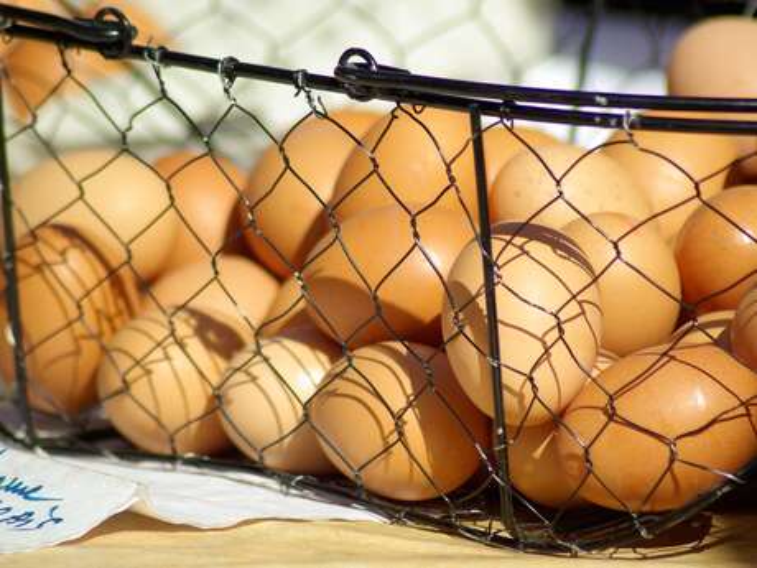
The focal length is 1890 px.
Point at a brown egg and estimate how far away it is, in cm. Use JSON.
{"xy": [524, 321], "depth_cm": 53.2}
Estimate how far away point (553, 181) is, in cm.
59.5
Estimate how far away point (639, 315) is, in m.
0.569
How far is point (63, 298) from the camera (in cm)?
65.7
